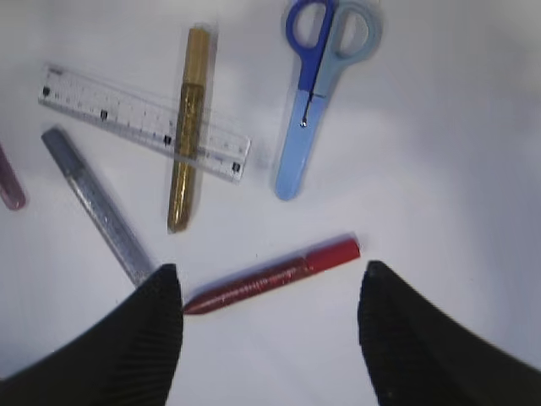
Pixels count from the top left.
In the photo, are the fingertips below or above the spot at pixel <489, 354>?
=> above
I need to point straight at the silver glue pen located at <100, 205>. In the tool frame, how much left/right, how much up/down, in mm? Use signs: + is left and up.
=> +113, -58
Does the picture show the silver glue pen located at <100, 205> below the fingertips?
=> no
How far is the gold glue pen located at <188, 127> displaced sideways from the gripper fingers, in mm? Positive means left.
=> +48
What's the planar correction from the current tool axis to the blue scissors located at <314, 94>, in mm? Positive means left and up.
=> -31, +21
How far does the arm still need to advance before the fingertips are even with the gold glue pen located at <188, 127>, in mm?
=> 157
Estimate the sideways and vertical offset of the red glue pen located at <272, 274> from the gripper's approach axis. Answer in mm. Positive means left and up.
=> -5, -90
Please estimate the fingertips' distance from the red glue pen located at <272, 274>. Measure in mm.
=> 152
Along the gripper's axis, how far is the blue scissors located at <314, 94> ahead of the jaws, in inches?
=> 5.9
